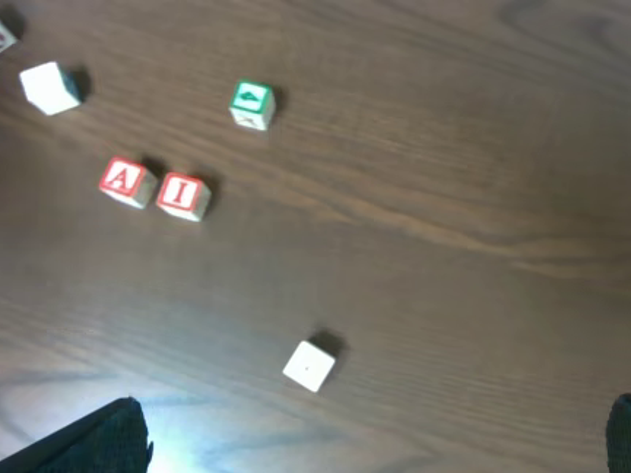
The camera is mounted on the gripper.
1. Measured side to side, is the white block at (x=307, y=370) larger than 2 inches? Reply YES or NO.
NO.
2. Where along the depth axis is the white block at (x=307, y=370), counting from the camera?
14.9 inches.
